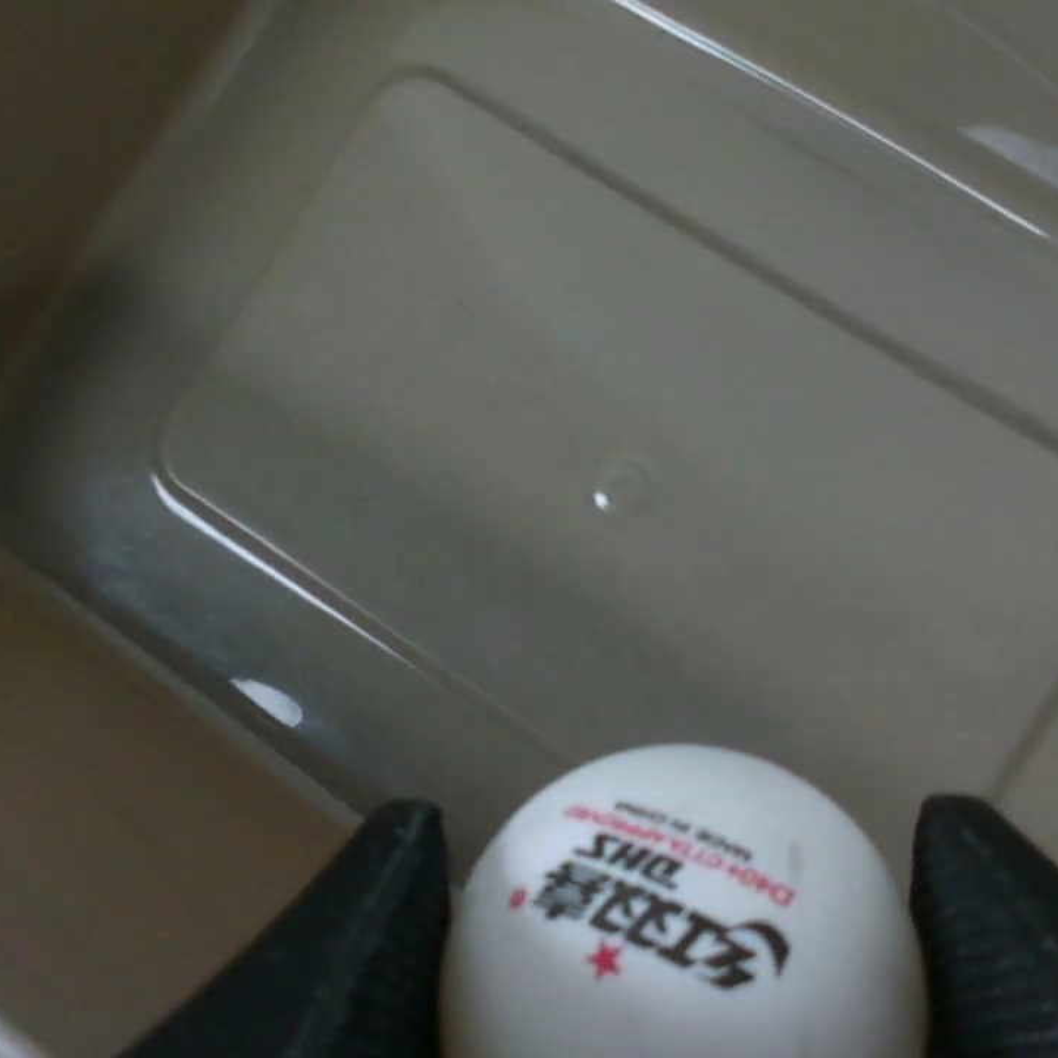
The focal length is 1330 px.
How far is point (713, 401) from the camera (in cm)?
24.8
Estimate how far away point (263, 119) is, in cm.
27.0
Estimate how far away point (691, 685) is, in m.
0.242
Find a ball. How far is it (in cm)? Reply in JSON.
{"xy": [679, 920], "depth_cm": 9.3}
